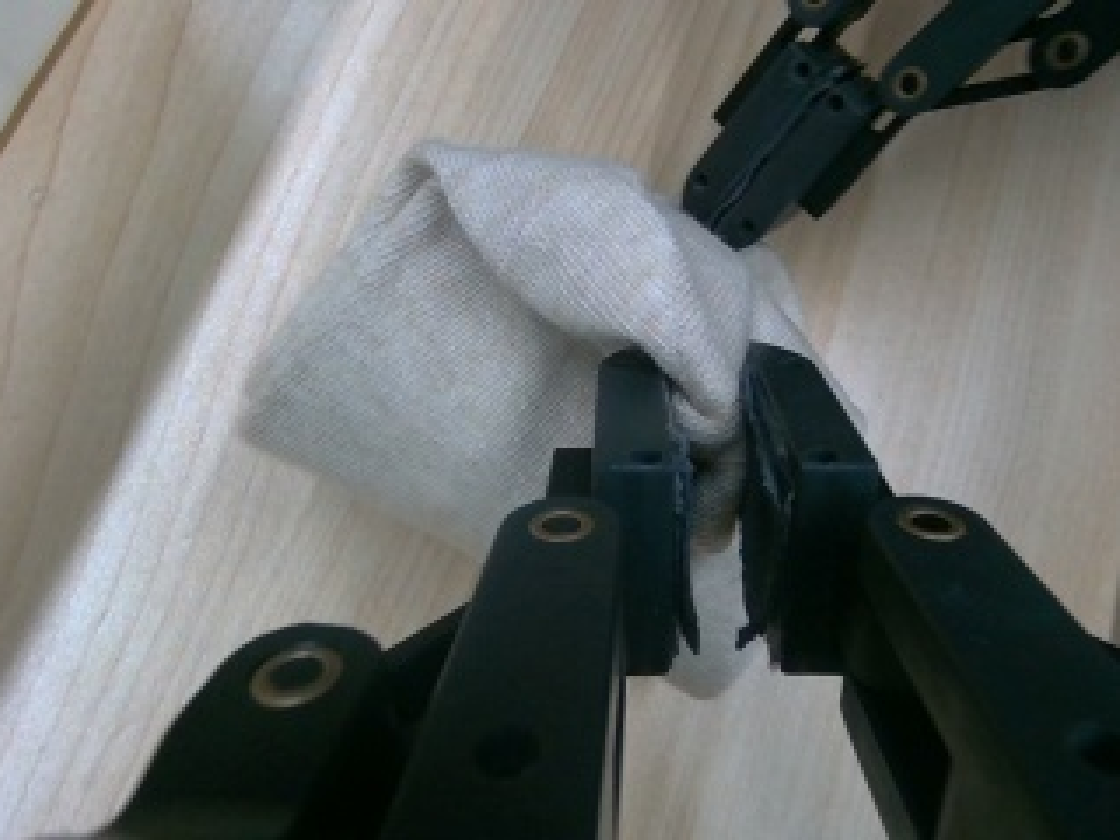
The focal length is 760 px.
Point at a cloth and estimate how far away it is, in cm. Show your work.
Pixel: (519, 267)
Edges: (477, 554), (674, 211)
Size in pixels = sqrt((674 - 477)^2 + (554 - 211)^2) = 396 px
Actual size: about 5.2 cm
Depth = focal length * actual size / size in pixels = 760 * 5.2 / 396 = 10.0 cm
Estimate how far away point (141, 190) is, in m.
0.14
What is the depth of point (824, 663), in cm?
8.7
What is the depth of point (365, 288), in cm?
9.1
